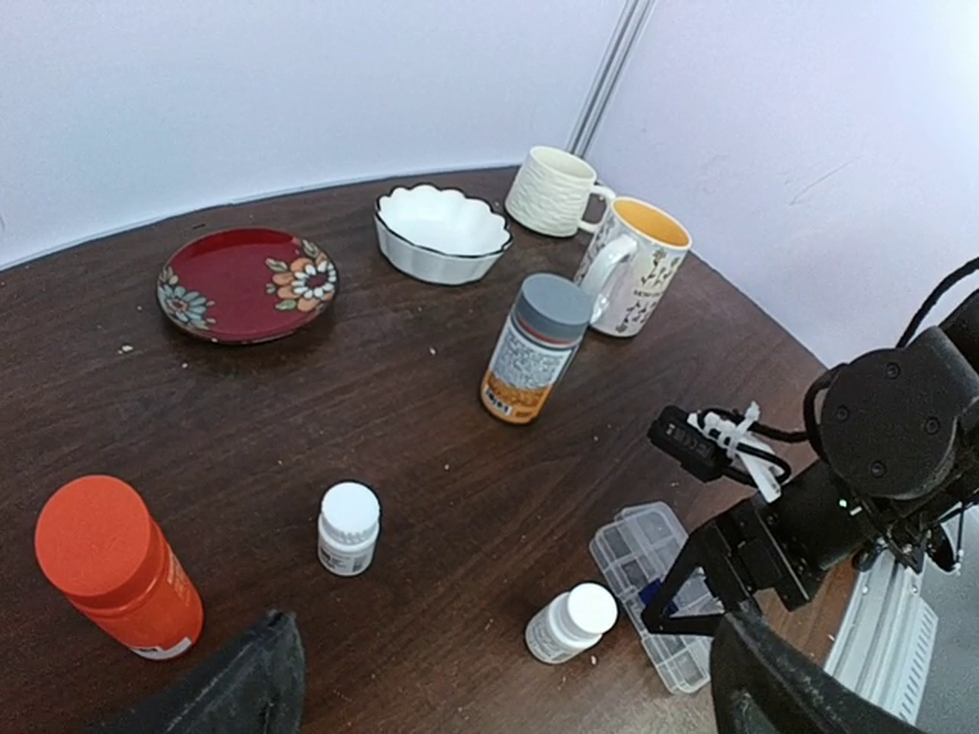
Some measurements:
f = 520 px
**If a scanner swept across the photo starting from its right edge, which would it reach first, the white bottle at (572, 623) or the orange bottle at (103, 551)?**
the white bottle

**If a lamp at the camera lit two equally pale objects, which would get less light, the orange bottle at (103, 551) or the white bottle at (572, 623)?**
the white bottle

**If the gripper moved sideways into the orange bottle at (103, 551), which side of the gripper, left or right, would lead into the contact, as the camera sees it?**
left

